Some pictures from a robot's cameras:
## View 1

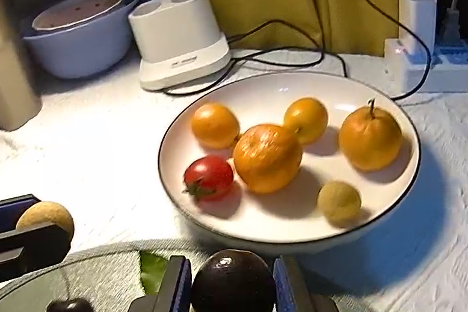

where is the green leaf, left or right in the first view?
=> left
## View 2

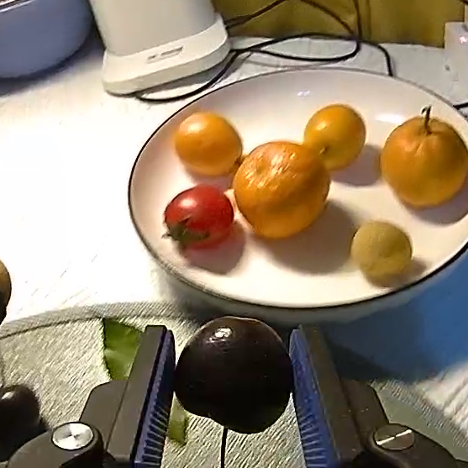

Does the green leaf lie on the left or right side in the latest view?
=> left
